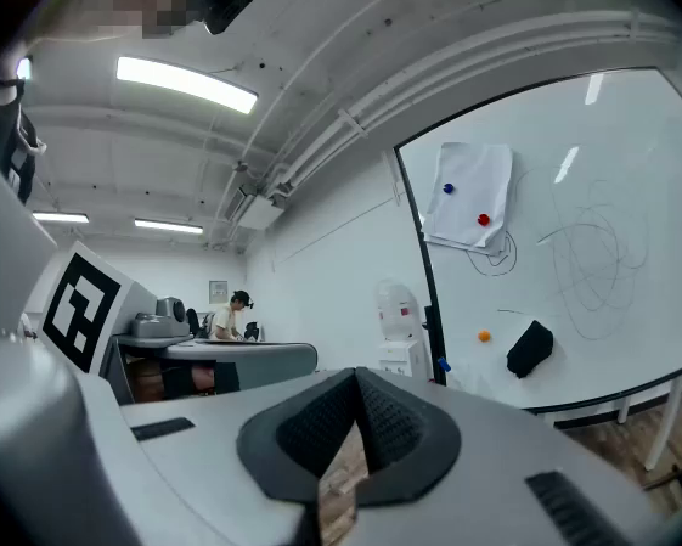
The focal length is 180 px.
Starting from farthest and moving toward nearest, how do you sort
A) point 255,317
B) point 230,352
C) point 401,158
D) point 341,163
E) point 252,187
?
1. point 255,317
2. point 252,187
3. point 341,163
4. point 401,158
5. point 230,352

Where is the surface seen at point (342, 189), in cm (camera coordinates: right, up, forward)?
(0.6, 108.6, 226.0)

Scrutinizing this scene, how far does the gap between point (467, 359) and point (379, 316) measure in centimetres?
107.7

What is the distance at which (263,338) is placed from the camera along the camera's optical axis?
12.271 ft

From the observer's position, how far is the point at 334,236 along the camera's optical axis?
228.7 cm

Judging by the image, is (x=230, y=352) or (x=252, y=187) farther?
(x=252, y=187)

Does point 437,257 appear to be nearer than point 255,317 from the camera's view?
Yes

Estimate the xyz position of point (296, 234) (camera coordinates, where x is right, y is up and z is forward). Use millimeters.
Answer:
(-745, 642, 2975)

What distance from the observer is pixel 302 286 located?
8.949 ft

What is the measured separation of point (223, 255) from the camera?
15.081 feet

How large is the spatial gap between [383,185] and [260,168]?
2.07m

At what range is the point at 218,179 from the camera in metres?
2.86

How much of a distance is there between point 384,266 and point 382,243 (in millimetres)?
236

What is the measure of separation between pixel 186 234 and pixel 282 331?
11.154 feet

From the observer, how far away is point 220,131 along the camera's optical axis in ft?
6.25

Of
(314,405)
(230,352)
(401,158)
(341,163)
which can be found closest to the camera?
(314,405)

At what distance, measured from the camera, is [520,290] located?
0.32 m

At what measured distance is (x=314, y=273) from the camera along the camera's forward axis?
2538 millimetres

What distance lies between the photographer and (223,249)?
182.79 inches

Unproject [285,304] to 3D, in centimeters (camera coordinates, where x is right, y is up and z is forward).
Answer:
(-96.3, -53.8, 307.2)

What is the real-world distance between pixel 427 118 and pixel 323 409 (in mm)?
2346

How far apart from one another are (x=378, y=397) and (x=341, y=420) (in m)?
0.03

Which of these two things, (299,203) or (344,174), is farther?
(299,203)
